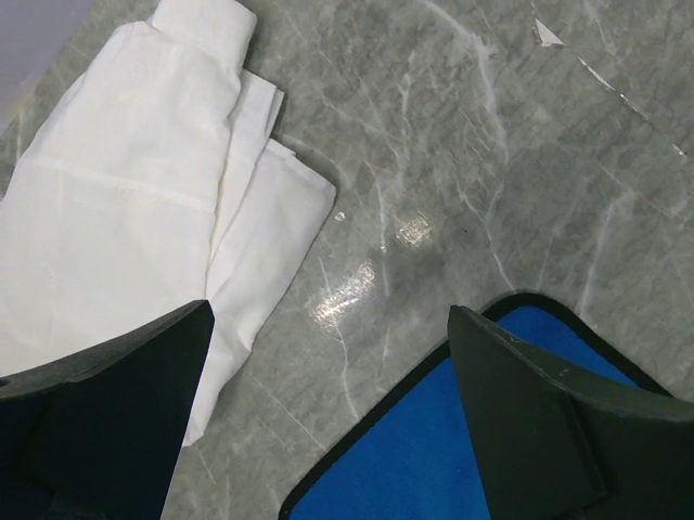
Of the surface at column 408, row 79 and the surface at column 52, row 451, the shallower in depth is the surface at column 52, row 451.
Judging by eye, the surface at column 275, row 325 is 32.7 cm from the camera.
The camera sees the surface at column 342, row 326 at a depth of 31.4 cm.
From the lens, the surface at column 305, row 392 is about 32.6 cm away.
The photo places the surface at column 387, row 361 at a depth of 30.8 cm.
